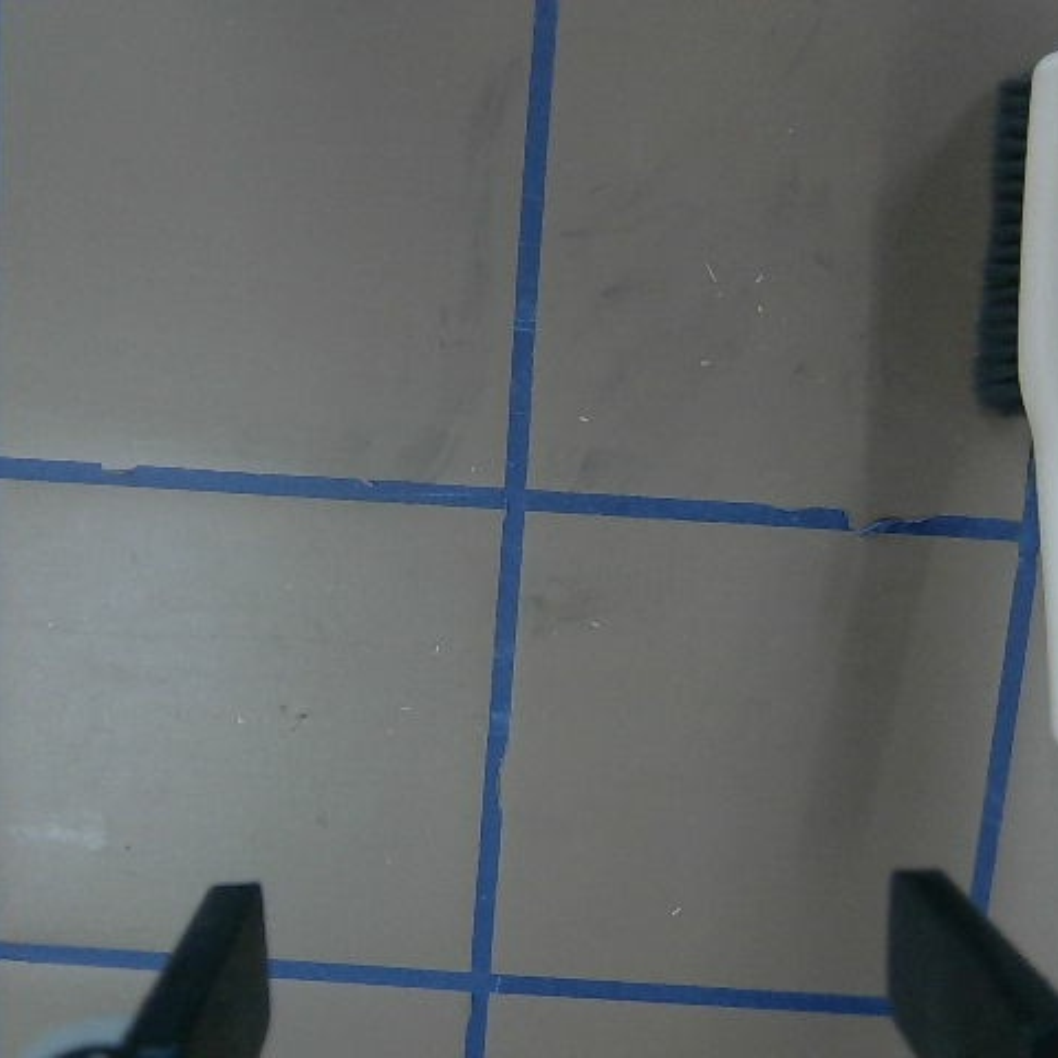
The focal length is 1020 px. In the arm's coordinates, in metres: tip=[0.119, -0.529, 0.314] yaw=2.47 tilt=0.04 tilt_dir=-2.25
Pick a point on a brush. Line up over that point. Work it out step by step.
Brush: at (1050, 309)
Going straight down, the gripper lands at: (526, 610)
Gap right in the image: about 0.208 m
Gap up in the image: about 0.124 m
Image right, in the arm's axes = (cos(yaw), sin(yaw)) = (cos(2.47), sin(2.47)) = (-0.783, 0.622)
Image up, in the arm's axes = (-sin(yaw), cos(yaw)) = (-0.622, -0.783)
Move = gap right * image right + gap up * image up = 0.208 * (-0.783, 0.622) + 0.124 * (-0.622, -0.783) = (-0.240, 0.032) m
Target = tip + move = (0.119, -0.529) + (-0.240, 0.032) = (-0.121, -0.497) m
Length of the move = sqrt((-0.240)^2 + 0.032^2) = 0.242 m
Lined up already (within 0.02 m)? 0.242 >= 0.02, so no
